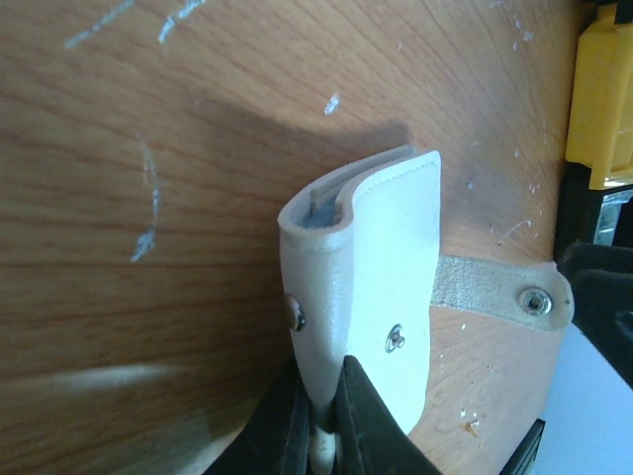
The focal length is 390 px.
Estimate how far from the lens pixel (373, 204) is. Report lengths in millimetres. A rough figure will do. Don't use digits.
ninety-two millimetres
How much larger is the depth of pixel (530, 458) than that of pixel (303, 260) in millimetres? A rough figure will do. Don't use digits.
five hundred fifty-one millimetres
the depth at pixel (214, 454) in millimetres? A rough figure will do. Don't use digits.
eighty-six millimetres
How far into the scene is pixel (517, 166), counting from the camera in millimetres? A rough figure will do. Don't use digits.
two hundred twenty-five millimetres
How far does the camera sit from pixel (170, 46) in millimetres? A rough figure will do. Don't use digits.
sixty-one millimetres
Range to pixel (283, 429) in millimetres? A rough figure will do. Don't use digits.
sixty millimetres
